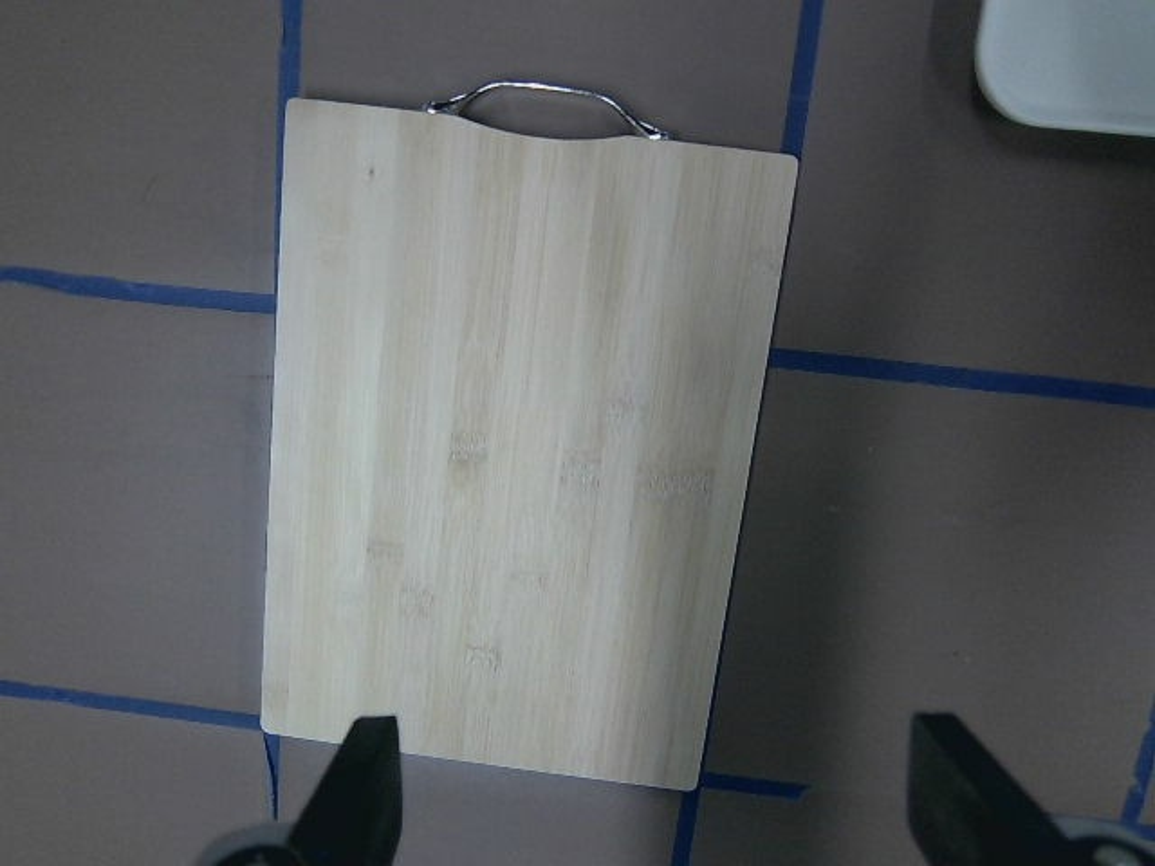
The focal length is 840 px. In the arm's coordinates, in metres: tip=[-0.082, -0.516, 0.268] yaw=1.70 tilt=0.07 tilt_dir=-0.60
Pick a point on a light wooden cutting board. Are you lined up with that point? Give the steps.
Light wooden cutting board: at (524, 323)
Going straight down, the gripper lands at: (636, 462)
Gap right in the picture ≈ -0.054 m
Gap up in the picture ≈ 0.070 m
Picture right, in the arm's axes = (cos(yaw), sin(yaw)) = (cos(1.70), sin(1.70)) = (-0.129, 0.992)
Picture up, in the arm's axes = (-sin(yaw), cos(yaw)) = (-0.992, -0.129)
Move = gap right × picture right + gap up × picture up = -0.054 × (-0.129, 0.992) + 0.070 × (-0.992, -0.129) = (-0.062, -0.063) m
Target = tip + move = (-0.082, -0.516) + (-0.062, -0.063) = (-0.144, -0.579) m
Distance to move = √((-0.062)² + (-0.063)²) = 0.088 m
Lined up (within 0.02 m)? 0.088 ≥ 0.02, so no
